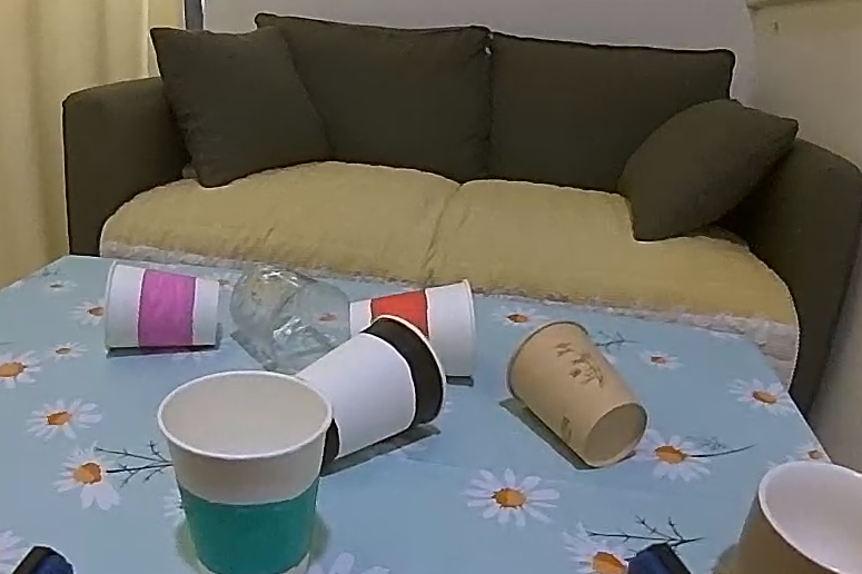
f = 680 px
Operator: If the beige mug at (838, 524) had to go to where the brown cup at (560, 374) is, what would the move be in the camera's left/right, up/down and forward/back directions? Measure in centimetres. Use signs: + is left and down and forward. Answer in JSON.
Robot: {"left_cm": 11.2, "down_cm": -7.5, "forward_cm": 14.9}
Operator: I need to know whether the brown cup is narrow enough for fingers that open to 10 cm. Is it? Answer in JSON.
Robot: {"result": true}
